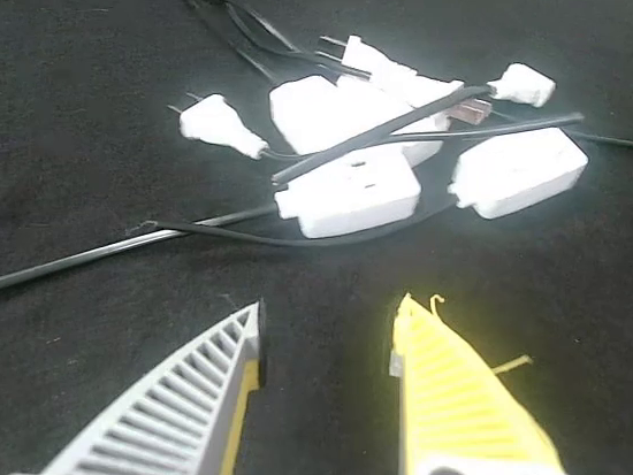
* **point (x=508, y=235) depth estimate:** 23 cm.
* **closest to lens, point (x=277, y=60) or point (x=265, y=184):** Point (x=265, y=184).
* **range to point (x=337, y=423):** 18 cm.
